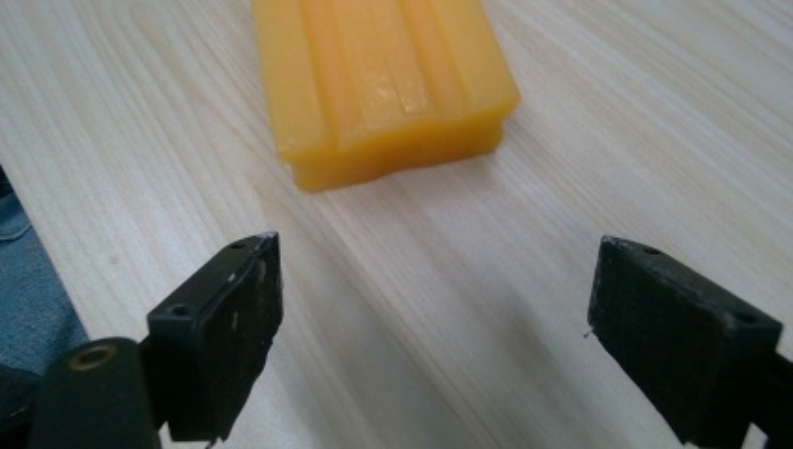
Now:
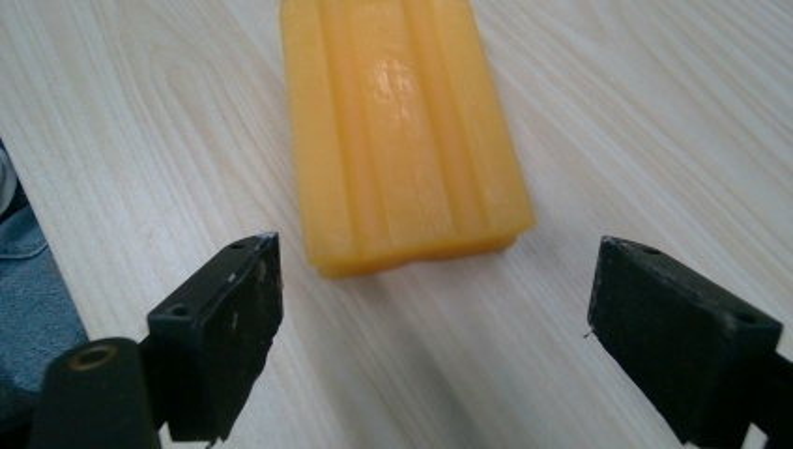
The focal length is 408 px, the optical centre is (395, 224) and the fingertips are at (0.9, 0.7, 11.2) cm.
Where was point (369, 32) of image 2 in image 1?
out of view
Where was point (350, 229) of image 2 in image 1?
[322, 118]
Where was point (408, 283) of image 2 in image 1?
[394, 193]
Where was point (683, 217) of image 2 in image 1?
[679, 106]
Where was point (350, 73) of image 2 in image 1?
out of view
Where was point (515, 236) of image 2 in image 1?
[501, 124]
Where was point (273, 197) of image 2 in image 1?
[247, 121]
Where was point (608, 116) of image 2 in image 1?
[592, 16]
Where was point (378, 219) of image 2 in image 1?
[351, 107]
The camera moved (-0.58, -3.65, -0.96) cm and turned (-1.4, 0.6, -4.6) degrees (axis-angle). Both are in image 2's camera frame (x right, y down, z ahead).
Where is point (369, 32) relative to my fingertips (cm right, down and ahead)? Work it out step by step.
Match in image 1: out of view, so can't triangulate
Estimated depth ~ 14.7 cm
Right of the camera = (x - centre x) * depth / focal length = (369 - 395) * 14.7 / 408 = -0.9 cm
Down from the camera = (y - centre y) * depth / focal length = (32 - 224) * 14.7 / 408 = -6.9 cm
Offset = (right, down, depth) - fingertips = (-0.9, -6.9, 14.7) - (0.9, 0.7, 11.2) = (-1.8, -7.6, 3.5) cm
Is that point where the fingertips would close? no
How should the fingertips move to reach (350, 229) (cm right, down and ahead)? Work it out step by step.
Match in image 1: (322, 118)
Lens distortion: small
Without the rotation = (322, 118) rotated by (1.4, -0.6, 4.6) degrees = (326, 101)
Shift in y = 101 - 229 = -128 px
Pixels from centre = 101 - 224 = -123 px
Depth = (focal length * move down - pixels from centre * move ahead) / shift = (408 * (-3.65) - (-123) * (-0.96)) / (-128) = (-1489.2 - 118.08) / (-128) = -1607.28 / (-128) = 12.6 cm
Right of the camera = (x - centre x) * depth / focal length = (350 - 395) * 12.6 / 408 = -1.4 cm
Down from the camera = (y - centre y) * depth / focal length = (229 - 224) * 12.6 / 408 = 0.2 cm
Offset = (right, down, depth) - fingertips = (-1.4, 0.2, 12.6) - (0.9, 0.7, 11.2) = (-2.3, -0.5, 1.4) cm
Is that point where the fingertips would close? maybe
